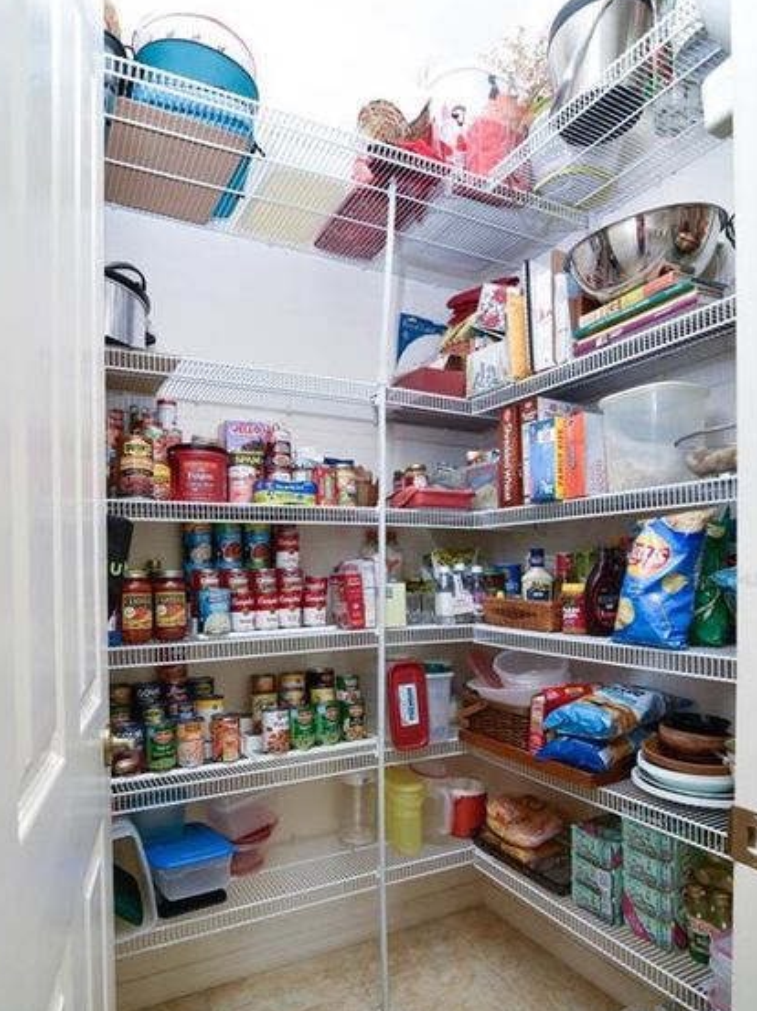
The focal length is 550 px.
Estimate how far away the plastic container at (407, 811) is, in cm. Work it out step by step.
Edge pixels: (404, 767), (404, 856)
Real size ≈ 29.4 cm
Size in pixels = 856 − 767 = 89 px
Distance from the camera = focal length × real size / size in pixels = 550 × 29.4 / 89 = 181.7 cm
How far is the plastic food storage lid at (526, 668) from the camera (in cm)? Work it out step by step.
Edge pixels: (492, 665), (569, 676)
Real size ≈ 25.0 cm
Size in pixels = √((569 − 492)² + (676 − 665)²) = 78 px
Distance from the camera = focal length × real size / size in pixels = 550 × 25.0 / 78 = 176.3 cm
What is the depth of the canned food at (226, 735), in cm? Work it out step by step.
Edge pixels: (226, 714), (227, 763)
Real size ≈ 13.6 cm
Size in pixels = √((227 − 226)² + (763 − 714)²) = 49 px
Distance from the camera = focal length × real size / size in pixels = 550 × 13.6 / 49 = 152.7 cm
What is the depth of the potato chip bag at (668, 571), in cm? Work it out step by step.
Edge pixels: (674, 514), (650, 647)
Real size ≈ 29.1 cm
Size in pixels = √((674 − 650)² + (647 − 514)²) = 135 px
Distance from the camera = focal length × real size / size in pixels = 550 × 29.1 / 135 = 118.6 cm
